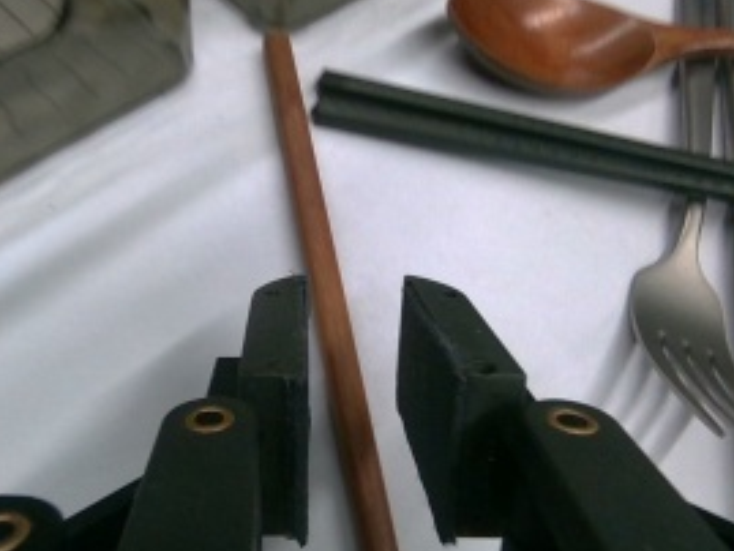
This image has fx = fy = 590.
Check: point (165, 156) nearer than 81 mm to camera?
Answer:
No
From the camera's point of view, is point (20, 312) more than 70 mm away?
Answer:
Yes
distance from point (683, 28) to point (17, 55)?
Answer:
186 mm
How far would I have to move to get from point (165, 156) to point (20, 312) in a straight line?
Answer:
52 mm
